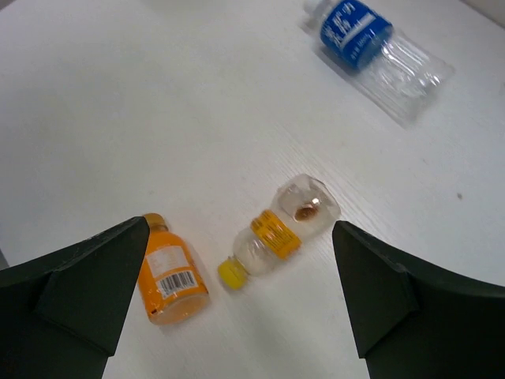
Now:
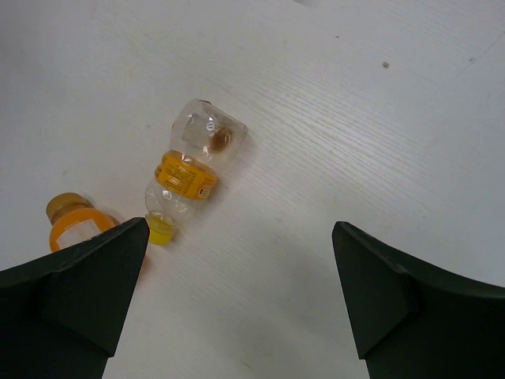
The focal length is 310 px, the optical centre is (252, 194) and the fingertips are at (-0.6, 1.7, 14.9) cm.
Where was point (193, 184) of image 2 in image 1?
[286, 245]
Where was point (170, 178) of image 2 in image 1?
[268, 234]
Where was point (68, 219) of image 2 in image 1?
[160, 240]
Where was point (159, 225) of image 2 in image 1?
[239, 270]
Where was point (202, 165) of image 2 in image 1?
[290, 230]
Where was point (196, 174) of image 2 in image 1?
[292, 237]
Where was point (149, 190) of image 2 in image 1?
[244, 238]
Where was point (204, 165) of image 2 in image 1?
[291, 230]
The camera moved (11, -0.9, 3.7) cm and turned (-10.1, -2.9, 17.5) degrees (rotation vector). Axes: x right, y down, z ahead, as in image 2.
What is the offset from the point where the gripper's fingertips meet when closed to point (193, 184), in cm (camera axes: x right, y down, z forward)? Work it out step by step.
In image 1: (286, 245)
Lens distortion: small
Without the rotation = (286, 245) rotated by (10.1, 2.9, -17.5) degrees = (307, 176)
Shift in x = 307 − 193 = 114 px
Pixels from centre = 307 − 252 = 55 px
Depth = (focal length × move right − pixels from centre × move ahead) / shift = (310 × 11 − 55 × 3.7) / 114 = (3410 − 203.5) / 114 = 3206.5 / 114 = 28.1 cm
Right of the camera = (x − centre x) × depth / focal length = (193 − 252) × 28.1 / 310 = -5.3 cm
Down from the camera = (y − centre y) × depth / focal length = (184 − 194) × 28.1 / 310 = -0.9 cm
Offset = (right, down, depth) − fingertips = (-5.3, -0.9, 28.1) − (-0.6, 1.7, 14.9) = (-4.7, -2.6, 13.2) cm
Is that point where the fingertips would close? no
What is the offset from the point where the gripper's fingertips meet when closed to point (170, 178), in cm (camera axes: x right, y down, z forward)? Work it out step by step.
In image 1: (268, 234)
Lens distortion: small
Without the rotation = (268, 234) rotated by (10.1, 2.9, -17.5) degrees = (286, 171)
Shift in x = 286 − 170 = 116 px
Pixels from centre = 286 − 252 = 34 px
Depth = (focal length × move right − pixels from centre × move ahead) / shift = (310 × 11 − 34 × 3.7) / 116 = (3410 − 125.8) / 116 = 3284.2 / 116 = 28.3 cm
Right of the camera = (x − centre x) × depth / focal length = (170 − 252) × 28.3 / 310 = -7.5 cm
Down from the camera = (y − centre y) × depth / focal length = (178 − 194) × 28.3 / 310 = -1.5 cm
Offset = (right, down, depth) − fingertips = (-7.5, -1.5, 28.3) − (-0.6, 1.7, 14.9) = (-6.9, -3.2, 13.4) cm
Is that point where the fingertips would close? no
